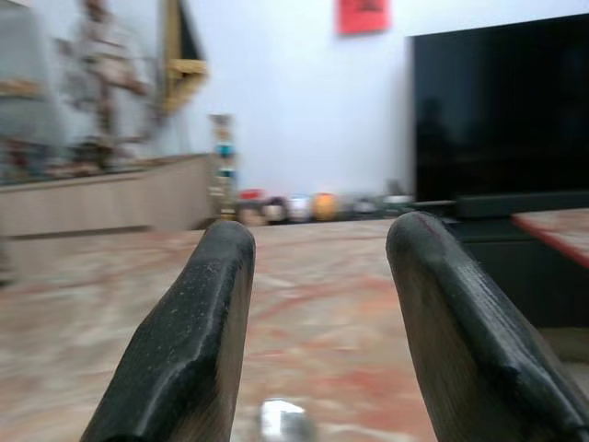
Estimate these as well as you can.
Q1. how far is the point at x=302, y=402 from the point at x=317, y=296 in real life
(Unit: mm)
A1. approx. 244 mm

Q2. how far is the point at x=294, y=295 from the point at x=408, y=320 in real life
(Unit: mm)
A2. approx. 532 mm

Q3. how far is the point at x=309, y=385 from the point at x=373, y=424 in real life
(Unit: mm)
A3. approx. 82 mm

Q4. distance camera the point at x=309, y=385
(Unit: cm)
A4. approx. 39.7 cm

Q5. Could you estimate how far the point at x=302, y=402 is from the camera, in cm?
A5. approx. 37.2 cm

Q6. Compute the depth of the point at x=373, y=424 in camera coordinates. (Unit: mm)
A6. approx. 337 mm

